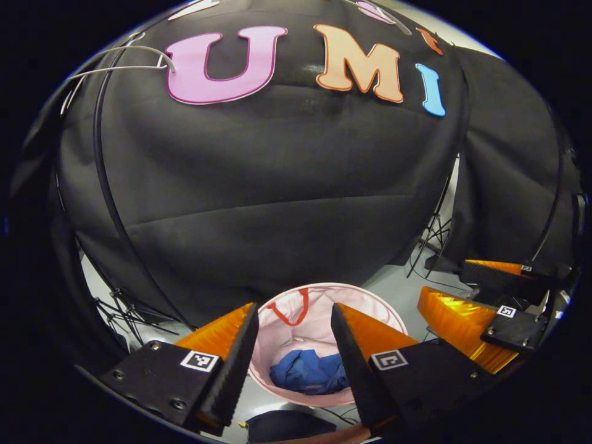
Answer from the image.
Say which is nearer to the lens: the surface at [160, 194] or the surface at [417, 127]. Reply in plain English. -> Weighing the surface at [160, 194] against the surface at [417, 127] for camera distance, the nearer is the surface at [160, 194].
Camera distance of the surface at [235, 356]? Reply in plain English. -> From the lens, the surface at [235, 356] is about 2.7 in away.
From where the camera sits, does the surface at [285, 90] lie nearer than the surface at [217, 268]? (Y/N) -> Y
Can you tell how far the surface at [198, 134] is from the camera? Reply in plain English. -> The surface at [198, 134] appears at a camera distance of 15.4 in.
